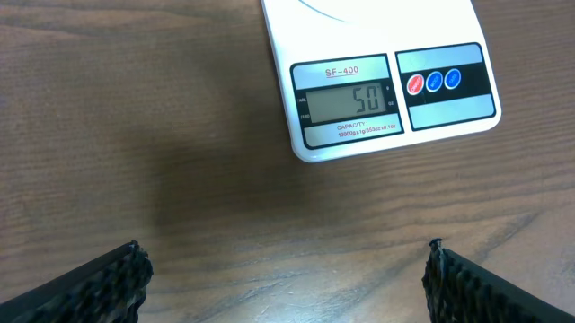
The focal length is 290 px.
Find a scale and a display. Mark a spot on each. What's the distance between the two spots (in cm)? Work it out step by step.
Scale: at (384, 63), depth ≈ 19.4 cm
Display: at (352, 101), depth ≈ 18.8 cm
Offset in the image plane ≈ 3.5 cm
Depth offset = 19.4 - 18.8 = 0.6 cm
Straight-line distance = √(offset in the image plane² + depth offset²) = √(3.5² + 0.6²) = 3.6 cm
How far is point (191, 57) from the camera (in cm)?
19.8
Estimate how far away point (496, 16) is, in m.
0.241
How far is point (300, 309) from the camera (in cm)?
17.3
